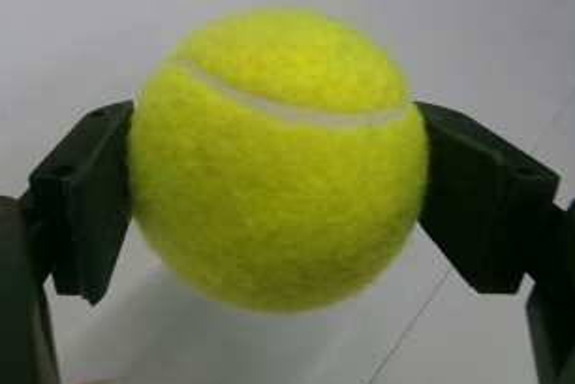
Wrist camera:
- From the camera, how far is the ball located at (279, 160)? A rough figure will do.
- 8 cm.
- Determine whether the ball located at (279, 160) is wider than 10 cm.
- No.
